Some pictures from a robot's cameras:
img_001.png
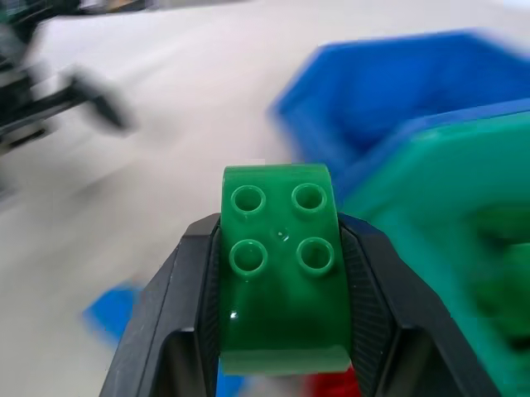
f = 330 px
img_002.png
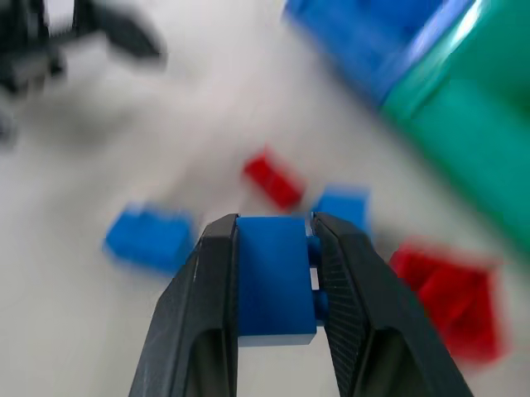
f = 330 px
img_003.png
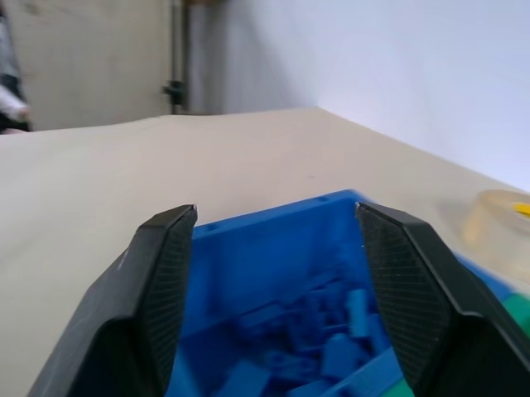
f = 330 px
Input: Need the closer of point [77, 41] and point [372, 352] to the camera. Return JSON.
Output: {"estimate": "point [372, 352]"}
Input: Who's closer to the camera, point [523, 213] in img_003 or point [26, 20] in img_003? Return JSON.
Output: {"estimate": "point [523, 213] in img_003"}
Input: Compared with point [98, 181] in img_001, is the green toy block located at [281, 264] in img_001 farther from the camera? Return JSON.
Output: {"estimate": false}
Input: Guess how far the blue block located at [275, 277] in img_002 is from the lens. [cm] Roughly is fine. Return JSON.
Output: {"estimate_cm": 9}
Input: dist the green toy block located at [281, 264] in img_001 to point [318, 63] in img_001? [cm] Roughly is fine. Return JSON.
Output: {"estimate_cm": 21}
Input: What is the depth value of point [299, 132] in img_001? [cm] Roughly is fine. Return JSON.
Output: {"estimate_cm": 25}
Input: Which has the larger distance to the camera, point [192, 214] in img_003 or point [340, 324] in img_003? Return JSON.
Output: {"estimate": "point [340, 324] in img_003"}
